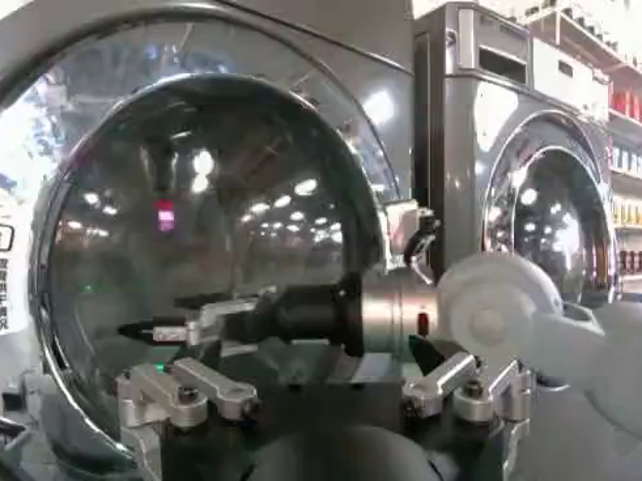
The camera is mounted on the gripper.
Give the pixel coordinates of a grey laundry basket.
I can't spot any grey laundry basket.
Give me the direct distance from the surface at [311, 238] to the surface at [41, 123]. Answer in mm.
Taking depth into account, the surface at [311, 238] and the surface at [41, 123] are 328 mm apart.
